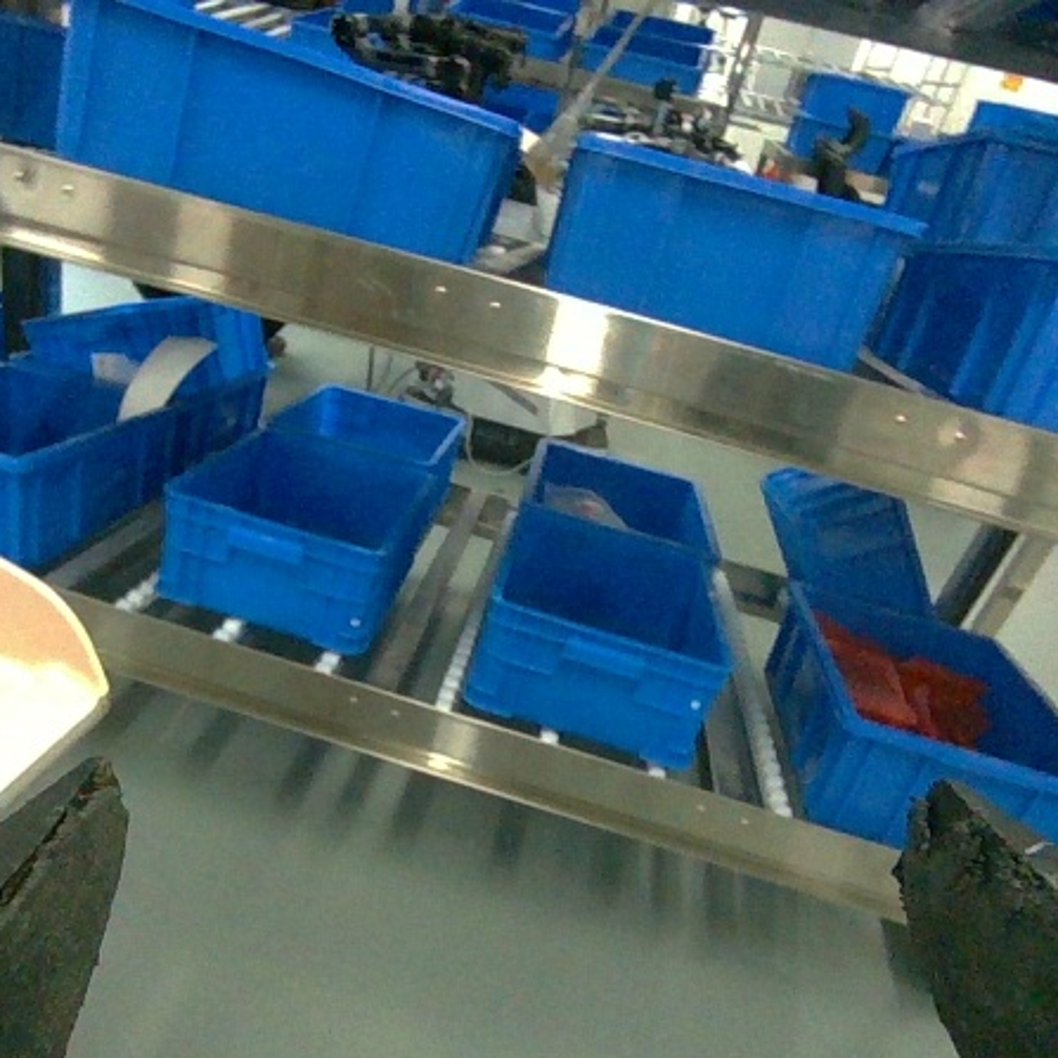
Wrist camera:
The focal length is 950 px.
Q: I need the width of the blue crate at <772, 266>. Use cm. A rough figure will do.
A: approximately 15 centimetres
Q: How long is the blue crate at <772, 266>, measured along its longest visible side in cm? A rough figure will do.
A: approximately 32 centimetres
